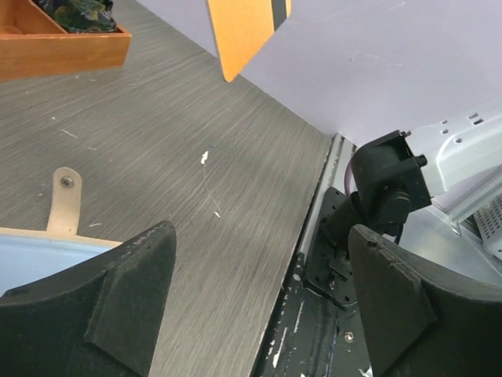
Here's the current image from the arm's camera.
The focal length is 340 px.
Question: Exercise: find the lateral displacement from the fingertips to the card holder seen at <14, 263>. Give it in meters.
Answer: left by 0.168

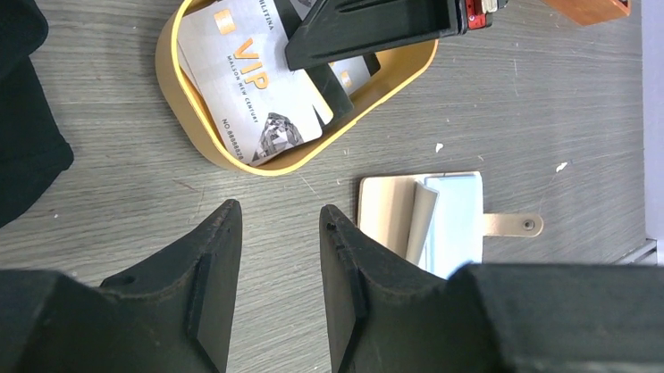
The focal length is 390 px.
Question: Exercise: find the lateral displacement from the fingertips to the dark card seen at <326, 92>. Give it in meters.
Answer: right by 0.024

